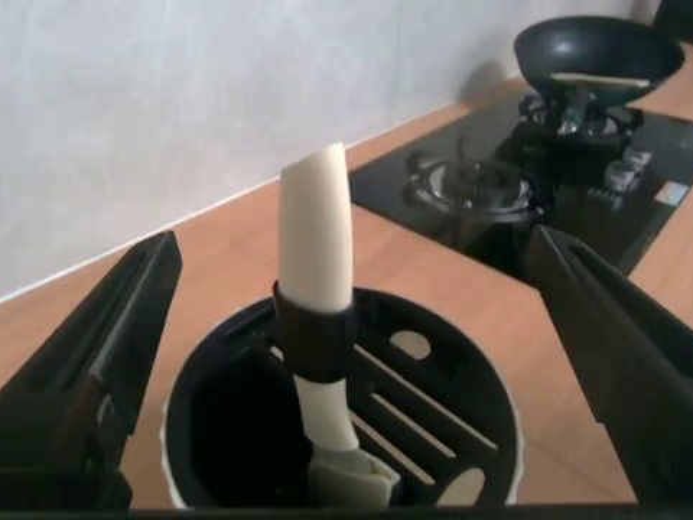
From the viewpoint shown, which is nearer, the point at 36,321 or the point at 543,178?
the point at 36,321

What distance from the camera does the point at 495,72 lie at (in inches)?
41.94

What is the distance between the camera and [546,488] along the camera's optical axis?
0.37 m

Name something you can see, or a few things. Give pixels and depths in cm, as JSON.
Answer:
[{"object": "stove", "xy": [511, 172], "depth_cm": 66.9}, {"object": "dark pan", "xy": [596, 52], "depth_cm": 86.7}]

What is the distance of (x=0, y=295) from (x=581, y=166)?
2.557ft

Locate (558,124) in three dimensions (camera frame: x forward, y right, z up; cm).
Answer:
(71.7, 30.8, 19.8)

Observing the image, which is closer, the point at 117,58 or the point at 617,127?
the point at 117,58

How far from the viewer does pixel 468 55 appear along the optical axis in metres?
0.96

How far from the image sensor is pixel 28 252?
20.64 inches

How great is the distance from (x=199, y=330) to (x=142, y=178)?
0.800 feet

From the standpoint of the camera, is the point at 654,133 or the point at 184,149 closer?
the point at 184,149

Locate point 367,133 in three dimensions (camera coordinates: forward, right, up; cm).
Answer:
(86.7, 3.5, 22.8)

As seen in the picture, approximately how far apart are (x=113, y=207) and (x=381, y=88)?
48.7cm

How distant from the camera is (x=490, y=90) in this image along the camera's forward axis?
1050mm

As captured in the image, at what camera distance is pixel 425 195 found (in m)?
0.67

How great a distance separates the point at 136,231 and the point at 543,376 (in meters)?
0.52

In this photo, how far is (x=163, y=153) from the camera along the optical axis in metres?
0.61

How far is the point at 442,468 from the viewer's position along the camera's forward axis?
0.553 feet
